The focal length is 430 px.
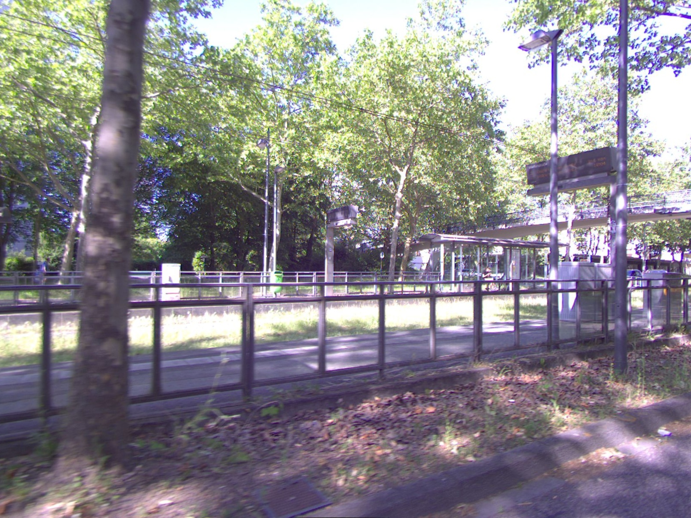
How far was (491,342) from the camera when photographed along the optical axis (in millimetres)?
5979

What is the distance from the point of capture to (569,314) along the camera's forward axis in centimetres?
641

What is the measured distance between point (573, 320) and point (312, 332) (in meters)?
4.65

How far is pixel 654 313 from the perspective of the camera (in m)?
7.89

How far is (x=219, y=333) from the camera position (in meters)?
8.43

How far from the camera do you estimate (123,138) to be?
254 centimetres

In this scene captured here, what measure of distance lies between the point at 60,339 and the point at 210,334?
255cm

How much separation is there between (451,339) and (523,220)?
3514 centimetres

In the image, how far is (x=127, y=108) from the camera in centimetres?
257

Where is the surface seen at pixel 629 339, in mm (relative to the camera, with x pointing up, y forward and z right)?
(-1190, 6600, 4366)

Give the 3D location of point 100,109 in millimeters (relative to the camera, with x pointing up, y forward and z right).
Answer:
(843, 2484, -1436)

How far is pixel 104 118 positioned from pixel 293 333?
642 cm

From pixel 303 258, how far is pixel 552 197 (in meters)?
36.9

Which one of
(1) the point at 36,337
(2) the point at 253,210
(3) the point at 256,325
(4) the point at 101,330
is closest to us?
(1) the point at 36,337

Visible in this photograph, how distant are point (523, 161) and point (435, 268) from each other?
36.1ft

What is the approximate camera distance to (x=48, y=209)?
28.1 meters

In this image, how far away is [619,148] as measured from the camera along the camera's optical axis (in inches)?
216

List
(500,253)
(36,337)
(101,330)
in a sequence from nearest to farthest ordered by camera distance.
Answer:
(36,337)
(101,330)
(500,253)

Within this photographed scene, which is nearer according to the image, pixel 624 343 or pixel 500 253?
pixel 624 343

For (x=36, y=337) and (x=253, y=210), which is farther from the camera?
(x=253, y=210)

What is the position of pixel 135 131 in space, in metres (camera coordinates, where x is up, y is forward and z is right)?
(0.76, 2.61, -1.29)

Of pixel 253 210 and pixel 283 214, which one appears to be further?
pixel 283 214

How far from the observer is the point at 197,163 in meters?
31.4
